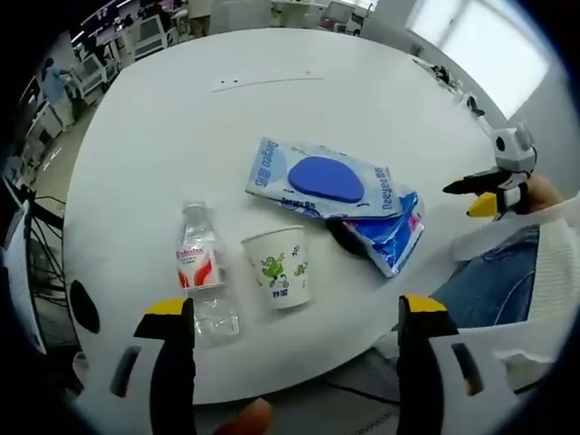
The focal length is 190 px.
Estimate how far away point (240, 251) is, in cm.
23.9
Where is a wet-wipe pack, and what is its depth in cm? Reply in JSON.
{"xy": [313, 180], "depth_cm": 25.8}
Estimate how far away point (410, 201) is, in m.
0.253
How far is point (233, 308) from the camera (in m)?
0.210
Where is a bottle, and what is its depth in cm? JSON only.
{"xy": [202, 274], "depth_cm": 17.0}
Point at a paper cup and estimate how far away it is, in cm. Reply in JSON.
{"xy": [276, 253], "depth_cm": 18.5}
